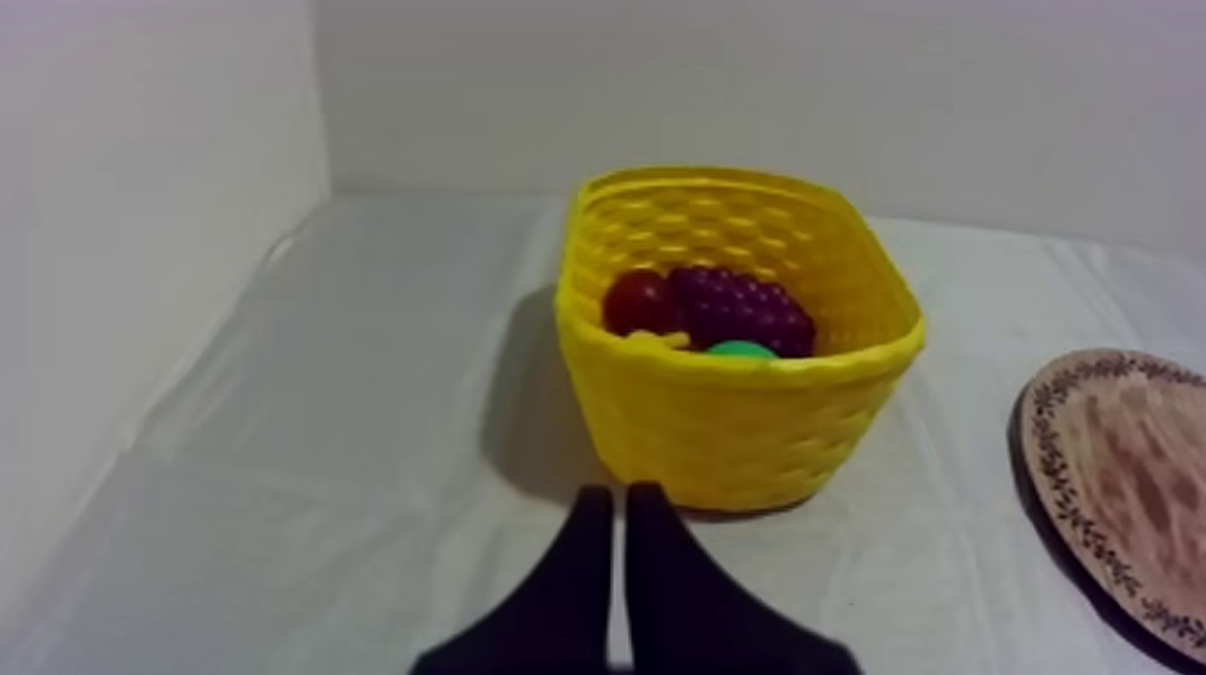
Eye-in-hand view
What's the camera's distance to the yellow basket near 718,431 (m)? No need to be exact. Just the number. 0.31
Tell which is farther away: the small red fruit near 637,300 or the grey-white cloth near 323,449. small red fruit
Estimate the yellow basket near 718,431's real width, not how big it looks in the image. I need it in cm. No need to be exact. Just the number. 17
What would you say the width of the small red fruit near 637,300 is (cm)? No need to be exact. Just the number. 5
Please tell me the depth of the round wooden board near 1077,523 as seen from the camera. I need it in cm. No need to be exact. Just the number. 32
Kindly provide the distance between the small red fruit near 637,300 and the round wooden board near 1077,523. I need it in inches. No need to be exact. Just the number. 13
